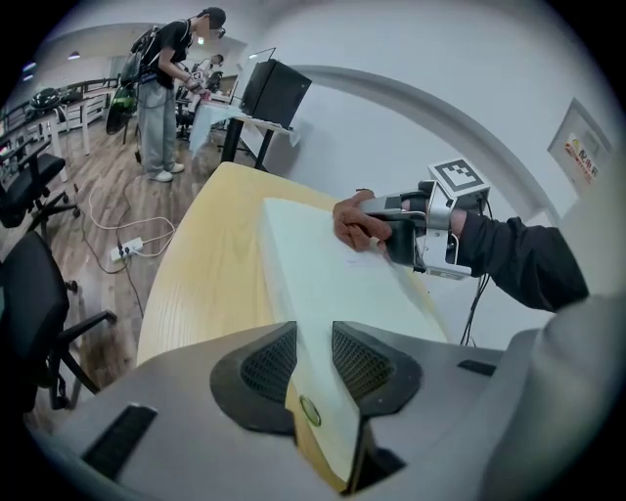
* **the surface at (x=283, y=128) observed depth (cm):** 106.8
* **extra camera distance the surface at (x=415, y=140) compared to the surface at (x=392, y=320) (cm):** 57.8
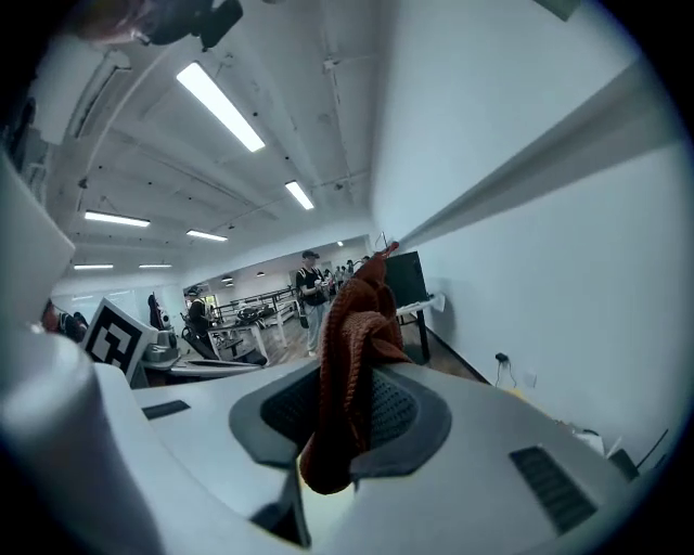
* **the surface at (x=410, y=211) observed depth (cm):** 170.4
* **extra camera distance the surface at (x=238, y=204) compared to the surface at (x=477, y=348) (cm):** 256.7
